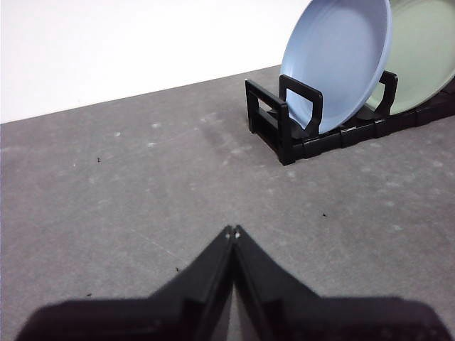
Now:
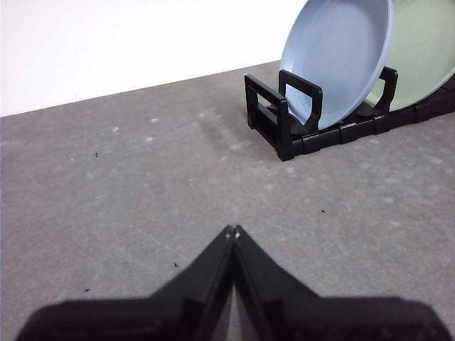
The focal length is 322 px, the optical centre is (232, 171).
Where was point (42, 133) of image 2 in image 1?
[44, 139]
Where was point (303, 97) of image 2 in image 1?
[303, 102]
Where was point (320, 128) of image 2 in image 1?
[320, 132]
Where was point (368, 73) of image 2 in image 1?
[368, 78]
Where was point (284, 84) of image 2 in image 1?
[284, 88]
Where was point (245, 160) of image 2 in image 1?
[246, 165]
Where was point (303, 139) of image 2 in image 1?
[303, 143]
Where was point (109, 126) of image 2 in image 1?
[111, 131]
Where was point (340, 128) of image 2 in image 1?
[341, 132]
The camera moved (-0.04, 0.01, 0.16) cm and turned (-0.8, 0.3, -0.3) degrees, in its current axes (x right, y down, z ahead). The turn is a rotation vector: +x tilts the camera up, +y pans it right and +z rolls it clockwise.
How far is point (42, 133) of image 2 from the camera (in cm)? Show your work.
Same point in image 1: (44, 139)
Lens distortion: small
Corrected for the turn = (44, 139) rotated by (0.8, -0.3, 0.3) degrees = (42, 133)
Parallax in x = 42 - 42 = 0 px, too small to triangulate
Depth by eye: about 54.4 cm
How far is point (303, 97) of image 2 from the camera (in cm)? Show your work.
Same point in image 1: (303, 102)
Lens distortion: small
Corrected for the turn = (303, 102) rotated by (0.8, -0.3, 0.3) degrees = (302, 98)
Parallax in x = 302 - 303 = -1 px, too small to triangulate
Depth by eye: about 44.9 cm
